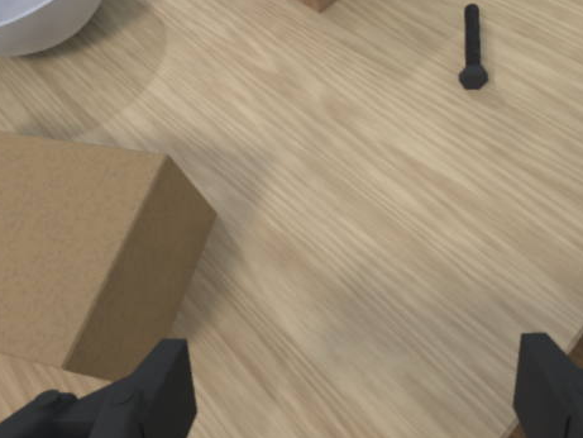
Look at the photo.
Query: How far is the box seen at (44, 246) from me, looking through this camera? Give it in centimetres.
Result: Roughly 17.5 centimetres from the viewpoint.
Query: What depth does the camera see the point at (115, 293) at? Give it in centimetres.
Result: Looks like 16.8 centimetres.
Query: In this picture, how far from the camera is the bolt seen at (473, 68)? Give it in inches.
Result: I'd estimate 8.4 inches.
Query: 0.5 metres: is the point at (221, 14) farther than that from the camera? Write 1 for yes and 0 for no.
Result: 0
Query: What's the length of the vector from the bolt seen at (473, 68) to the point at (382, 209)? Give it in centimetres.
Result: I get 8.3 centimetres.
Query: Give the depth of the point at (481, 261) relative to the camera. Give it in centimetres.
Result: About 18.5 centimetres.
